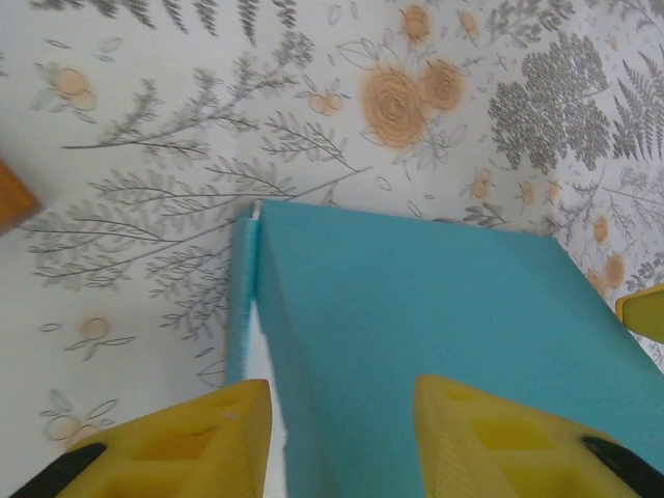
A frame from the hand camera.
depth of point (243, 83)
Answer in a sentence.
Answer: Point (243, 83) has a depth from the camera of 7.3 in.
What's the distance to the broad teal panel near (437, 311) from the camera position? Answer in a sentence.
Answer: The distance from the camera to the broad teal panel near (437, 311) is 6.3 in.
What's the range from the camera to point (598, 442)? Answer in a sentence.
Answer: Point (598, 442) is at a depth of 2.4 in.
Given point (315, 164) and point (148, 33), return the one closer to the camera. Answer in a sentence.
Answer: Comparing point (315, 164) and point (148, 33), the smaller distance from the camera belongs to point (148, 33).
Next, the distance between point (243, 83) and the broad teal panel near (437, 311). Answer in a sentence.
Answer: A string stretched from point (243, 83) to the broad teal panel near (437, 311) would measure 5.2 in.
